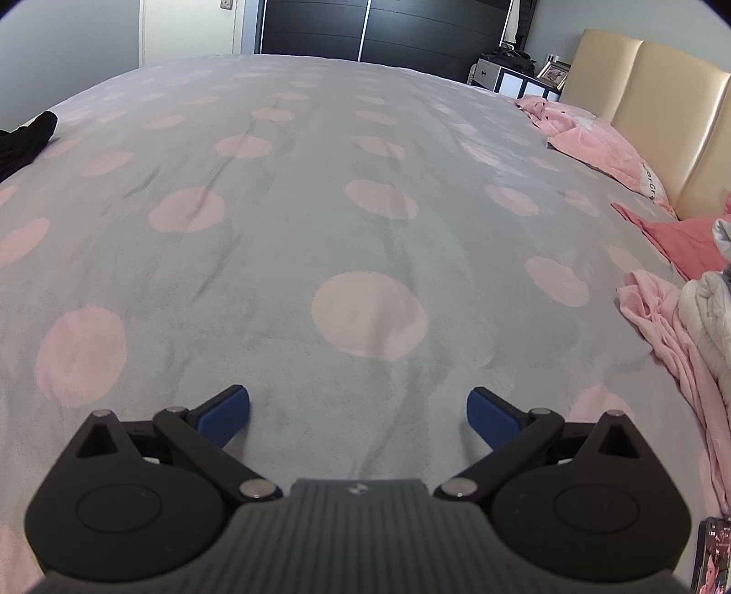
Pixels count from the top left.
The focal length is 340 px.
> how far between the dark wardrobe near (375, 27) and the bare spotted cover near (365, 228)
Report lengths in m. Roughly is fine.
Estimated: 2.05 m.
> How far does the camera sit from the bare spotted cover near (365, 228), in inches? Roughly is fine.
It's 10 in away.
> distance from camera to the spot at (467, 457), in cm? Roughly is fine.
About 15 cm.
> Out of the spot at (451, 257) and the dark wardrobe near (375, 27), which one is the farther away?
The dark wardrobe near (375, 27) lies farther out.
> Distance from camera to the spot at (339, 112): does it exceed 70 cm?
Nope
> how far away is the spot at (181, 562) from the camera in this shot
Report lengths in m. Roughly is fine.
0.03 m from the camera.
